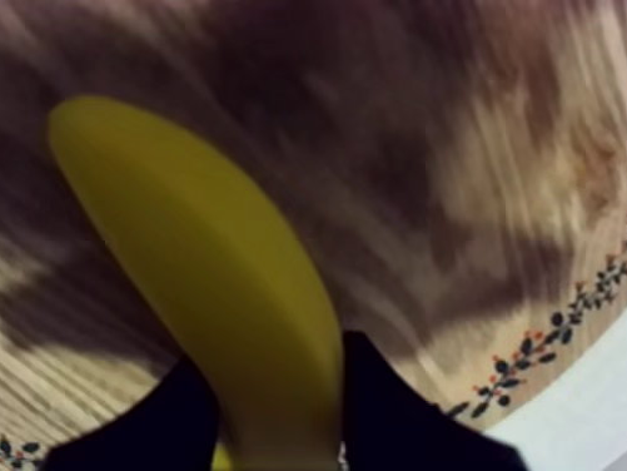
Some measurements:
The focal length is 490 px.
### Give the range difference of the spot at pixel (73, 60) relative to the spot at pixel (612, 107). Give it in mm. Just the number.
-26

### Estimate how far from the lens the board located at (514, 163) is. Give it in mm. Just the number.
112

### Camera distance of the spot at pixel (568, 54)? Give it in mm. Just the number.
98

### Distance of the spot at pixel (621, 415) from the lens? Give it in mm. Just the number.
226

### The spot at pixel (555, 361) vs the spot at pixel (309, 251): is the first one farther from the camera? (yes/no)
yes

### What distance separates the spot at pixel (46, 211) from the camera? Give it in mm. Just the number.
96

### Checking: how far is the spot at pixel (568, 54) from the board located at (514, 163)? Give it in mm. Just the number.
31

